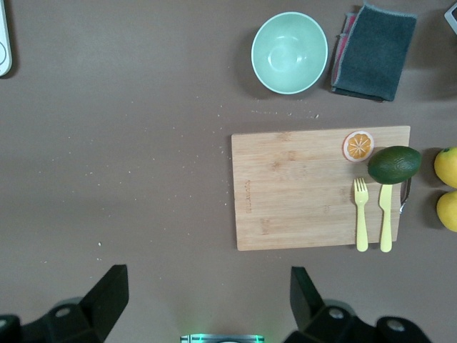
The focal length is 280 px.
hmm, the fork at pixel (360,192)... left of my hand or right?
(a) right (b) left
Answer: a
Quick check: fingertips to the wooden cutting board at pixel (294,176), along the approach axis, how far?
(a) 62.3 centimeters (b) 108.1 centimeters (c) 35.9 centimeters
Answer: c
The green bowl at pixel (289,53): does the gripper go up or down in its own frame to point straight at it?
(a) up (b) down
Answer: a
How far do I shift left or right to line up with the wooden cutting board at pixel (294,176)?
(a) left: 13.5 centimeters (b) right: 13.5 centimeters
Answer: b
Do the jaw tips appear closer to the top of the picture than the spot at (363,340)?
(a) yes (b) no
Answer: a
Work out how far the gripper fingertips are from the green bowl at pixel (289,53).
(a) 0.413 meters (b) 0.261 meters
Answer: a
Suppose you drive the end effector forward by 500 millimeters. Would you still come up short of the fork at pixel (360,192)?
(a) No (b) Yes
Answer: a
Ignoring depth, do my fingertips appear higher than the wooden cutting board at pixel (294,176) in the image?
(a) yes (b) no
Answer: b
